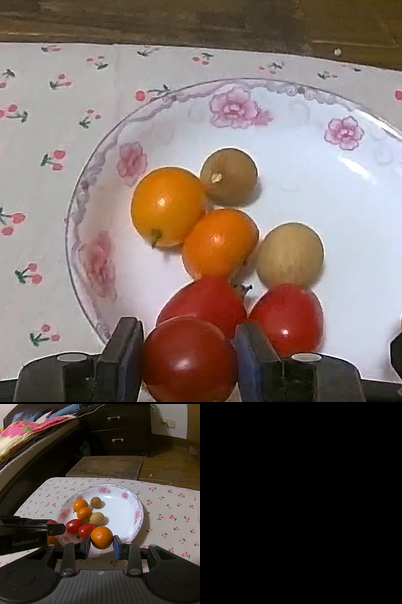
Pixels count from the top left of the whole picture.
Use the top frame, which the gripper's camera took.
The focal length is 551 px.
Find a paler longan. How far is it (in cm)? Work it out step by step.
Position in the image: (289, 254)
Opposite edges: (255, 255), (324, 255)
Size in the image = 324 - 255 = 69 px
True size ≈ 3.0 cm
Depth = focal length × true size / size in the image = 551 × 3.0 / 69 = 24.0 cm
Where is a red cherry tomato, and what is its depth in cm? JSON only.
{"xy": [190, 364], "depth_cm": 13.9}
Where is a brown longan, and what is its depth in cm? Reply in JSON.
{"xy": [230, 177], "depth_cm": 24.9}
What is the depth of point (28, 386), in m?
0.09
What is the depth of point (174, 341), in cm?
14.3
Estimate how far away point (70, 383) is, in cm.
10.5
